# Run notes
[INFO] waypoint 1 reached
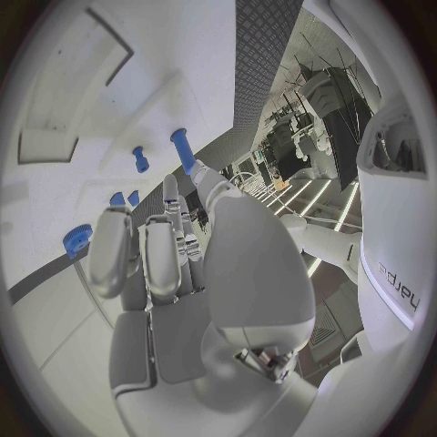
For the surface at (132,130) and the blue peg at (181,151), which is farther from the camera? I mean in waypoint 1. the blue peg at (181,151)
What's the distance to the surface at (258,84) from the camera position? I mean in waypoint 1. I'd estimate 12.2cm.
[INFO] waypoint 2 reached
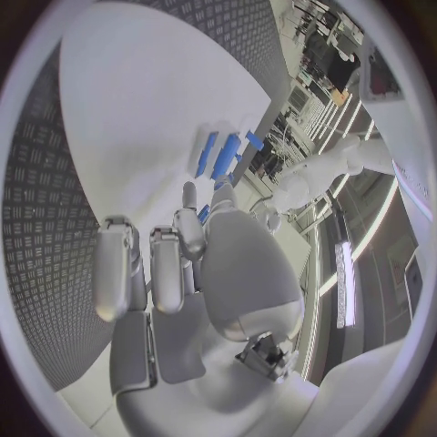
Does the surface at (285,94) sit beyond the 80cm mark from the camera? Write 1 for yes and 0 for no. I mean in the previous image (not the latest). 1
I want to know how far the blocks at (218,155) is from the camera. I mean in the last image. 15.6cm.
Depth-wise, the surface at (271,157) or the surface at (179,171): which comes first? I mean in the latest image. Should be the surface at (179,171).
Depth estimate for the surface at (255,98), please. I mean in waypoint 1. 14.9cm or so.
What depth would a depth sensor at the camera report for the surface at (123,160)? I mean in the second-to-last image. 10.4cm, roughly.
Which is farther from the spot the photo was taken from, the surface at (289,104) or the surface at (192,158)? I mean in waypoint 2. The farther one is the surface at (289,104).
